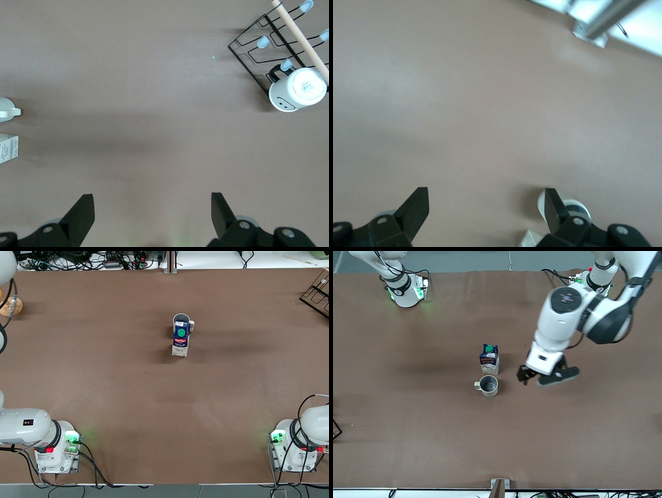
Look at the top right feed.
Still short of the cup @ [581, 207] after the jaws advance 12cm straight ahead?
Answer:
Yes.
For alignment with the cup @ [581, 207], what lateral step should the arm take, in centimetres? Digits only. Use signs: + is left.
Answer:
-17.4
